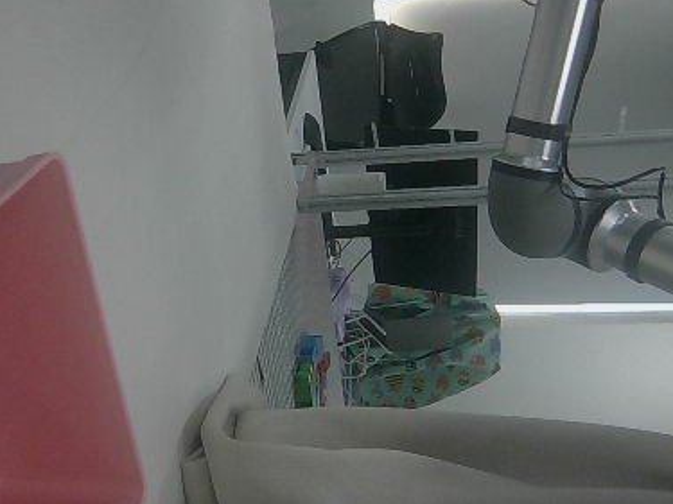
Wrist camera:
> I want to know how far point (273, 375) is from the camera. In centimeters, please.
144.8 cm.
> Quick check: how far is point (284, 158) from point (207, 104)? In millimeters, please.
535 mm.
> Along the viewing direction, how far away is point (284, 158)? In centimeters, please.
161.7 cm.
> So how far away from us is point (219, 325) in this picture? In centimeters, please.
110.4 cm.
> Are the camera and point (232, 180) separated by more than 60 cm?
Yes.
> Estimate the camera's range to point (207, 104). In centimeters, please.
108.7 cm.
